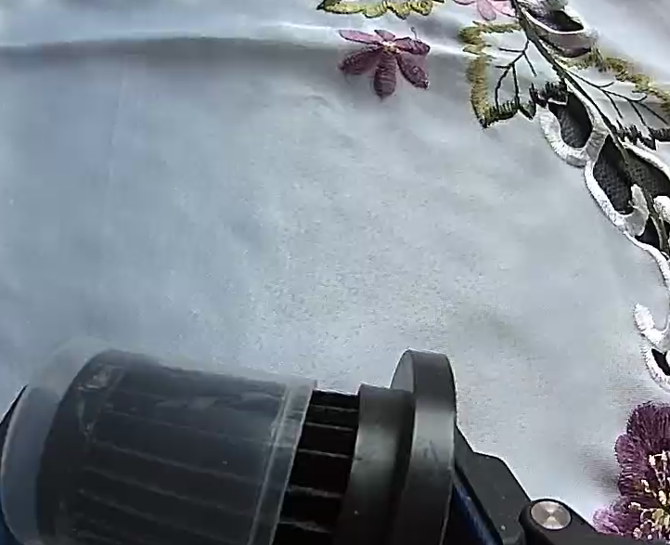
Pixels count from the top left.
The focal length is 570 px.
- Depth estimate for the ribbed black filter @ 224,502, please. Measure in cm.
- 7.8 centimetres.
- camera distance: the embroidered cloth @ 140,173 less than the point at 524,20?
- Yes.
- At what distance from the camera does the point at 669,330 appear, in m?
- 0.147 metres.
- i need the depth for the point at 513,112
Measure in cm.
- 16.7 centimetres.
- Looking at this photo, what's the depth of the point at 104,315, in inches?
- 4.7 inches.
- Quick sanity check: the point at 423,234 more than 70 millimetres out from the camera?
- Yes.
